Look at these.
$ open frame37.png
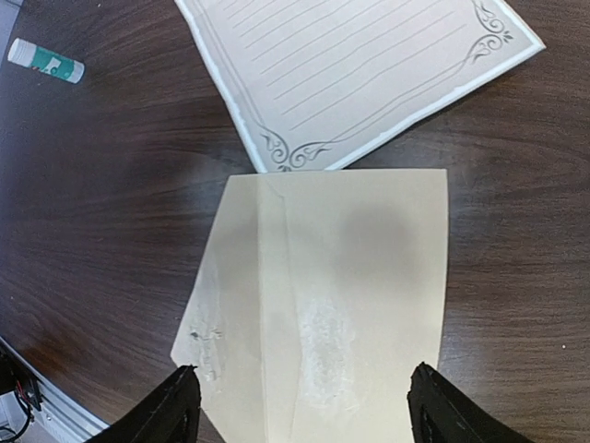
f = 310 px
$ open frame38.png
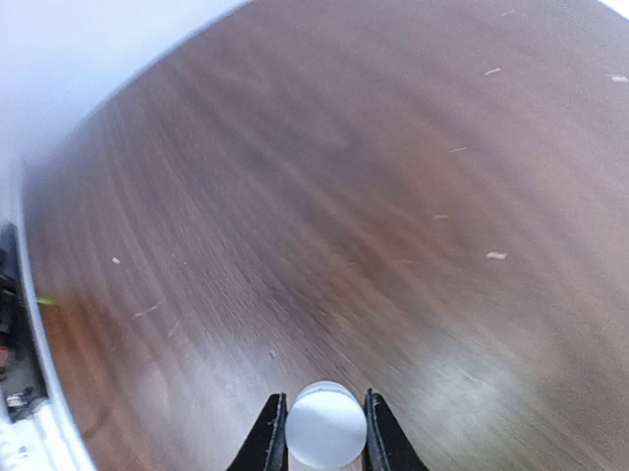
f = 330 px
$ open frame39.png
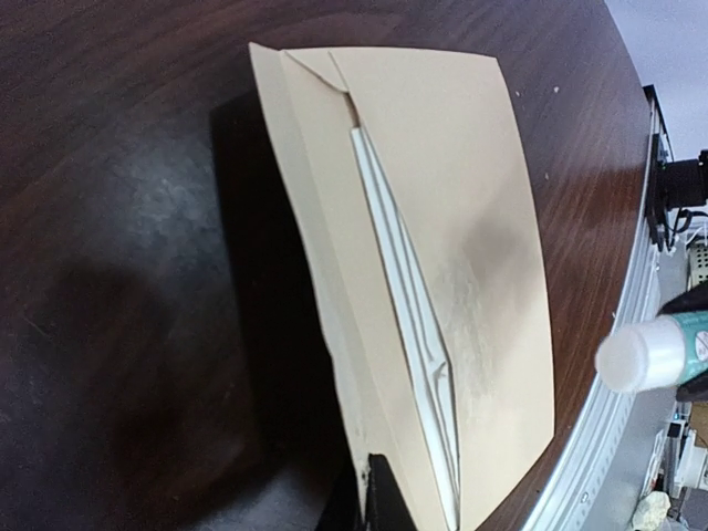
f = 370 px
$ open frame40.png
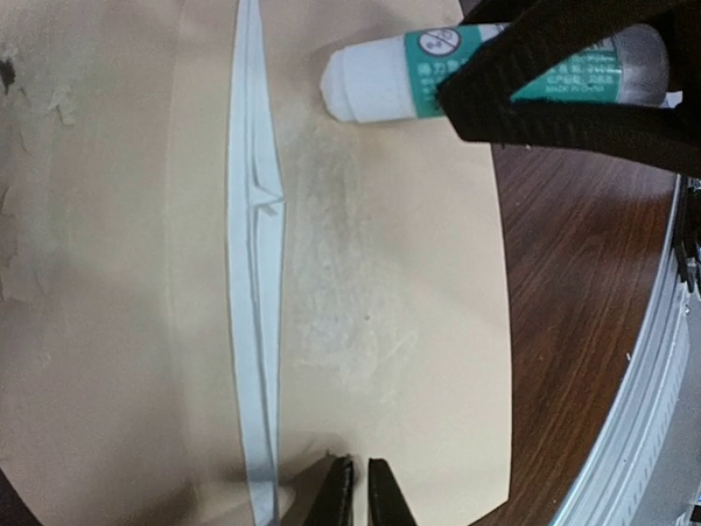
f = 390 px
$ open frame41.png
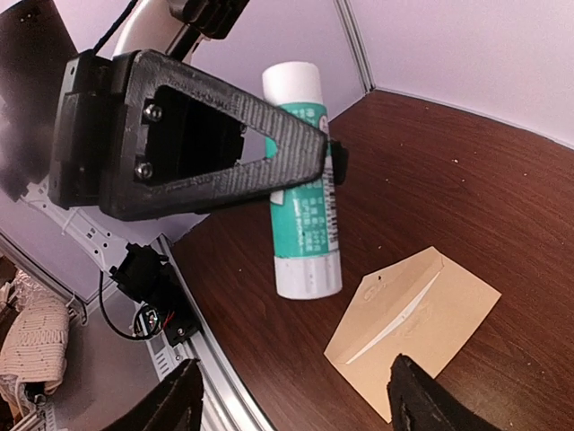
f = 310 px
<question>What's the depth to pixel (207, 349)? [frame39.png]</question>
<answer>9.2 centimetres.</answer>
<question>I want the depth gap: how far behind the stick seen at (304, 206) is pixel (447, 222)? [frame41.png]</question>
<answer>34.2 centimetres.</answer>
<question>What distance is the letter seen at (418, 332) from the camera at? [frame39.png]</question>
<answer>12.6 centimetres.</answer>
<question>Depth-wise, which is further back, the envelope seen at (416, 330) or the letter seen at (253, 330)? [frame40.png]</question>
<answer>The envelope.</answer>
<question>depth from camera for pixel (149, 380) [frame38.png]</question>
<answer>17.3 centimetres.</answer>
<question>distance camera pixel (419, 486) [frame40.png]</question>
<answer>10.8 centimetres.</answer>
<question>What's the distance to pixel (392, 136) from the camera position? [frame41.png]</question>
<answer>63.2 centimetres.</answer>
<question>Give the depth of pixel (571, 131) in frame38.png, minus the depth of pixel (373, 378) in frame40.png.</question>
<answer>8.6 centimetres.</answer>
